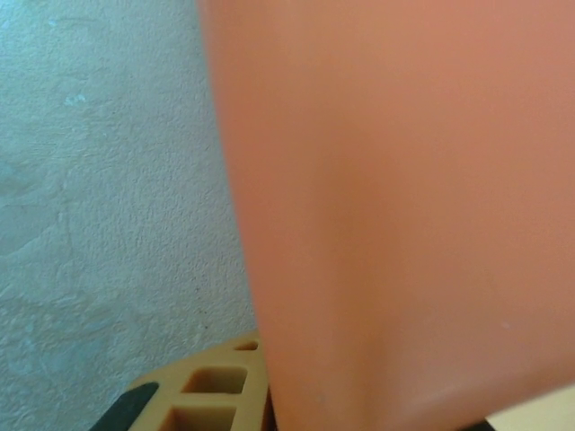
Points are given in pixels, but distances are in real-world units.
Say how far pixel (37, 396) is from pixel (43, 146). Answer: about 67 mm
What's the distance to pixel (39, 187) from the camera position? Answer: about 97 mm
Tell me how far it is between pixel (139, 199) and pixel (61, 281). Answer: about 30 mm
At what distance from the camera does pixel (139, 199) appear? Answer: about 101 mm
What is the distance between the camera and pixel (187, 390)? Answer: about 67 mm
